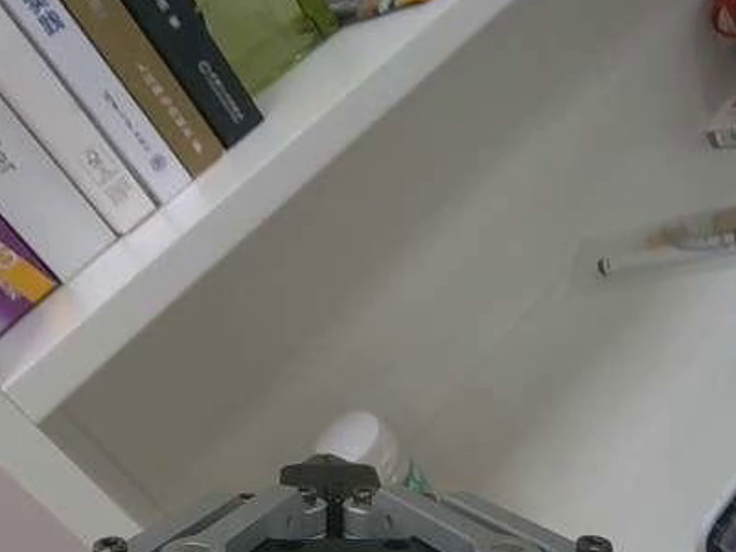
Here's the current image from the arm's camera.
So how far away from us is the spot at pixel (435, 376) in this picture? The camera sees the spot at pixel (435, 376) at a depth of 65.9 cm.
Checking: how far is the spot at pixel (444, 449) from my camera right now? The z-distance from the camera to the spot at pixel (444, 449) is 62.1 cm.
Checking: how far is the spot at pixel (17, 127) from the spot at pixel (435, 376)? The actual distance between the spot at pixel (17, 127) and the spot at pixel (435, 376) is close to 45.5 cm.
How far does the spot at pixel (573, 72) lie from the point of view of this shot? The camera sees the spot at pixel (573, 72) at a depth of 71.7 cm.
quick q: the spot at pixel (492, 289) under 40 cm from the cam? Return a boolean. false
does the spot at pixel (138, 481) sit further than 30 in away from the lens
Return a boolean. false
